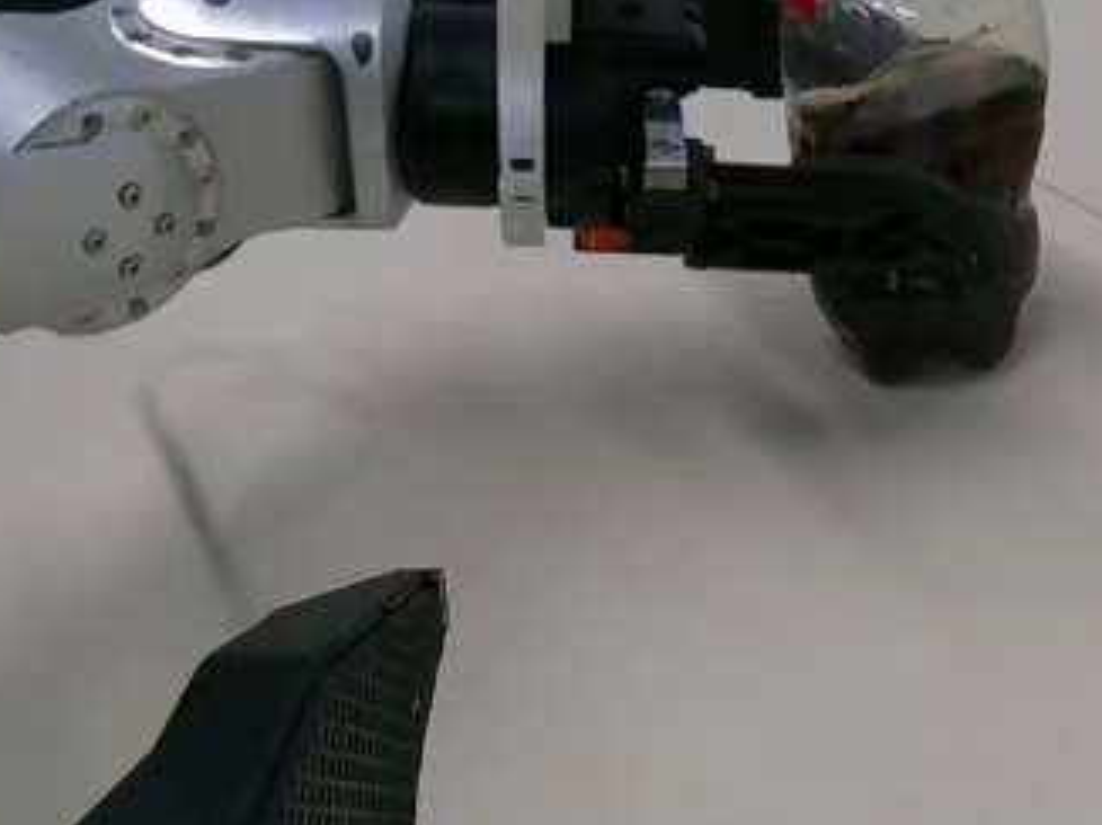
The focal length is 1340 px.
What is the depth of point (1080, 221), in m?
0.417
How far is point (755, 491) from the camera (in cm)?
34.4
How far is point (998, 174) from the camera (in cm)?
33.4
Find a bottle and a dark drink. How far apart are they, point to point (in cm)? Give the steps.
Bottle: at (914, 11), depth ≈ 30.9 cm
Dark drink: at (958, 113), depth ≈ 31.9 cm
Difference in the image plane ≈ 2.4 cm
Depth difference = 31.9 − 30.9 = 1.0 cm
Distance = √(difference in the image plane² + depth difference²) = √(2.4² + 1.0²) = 2.6 cm
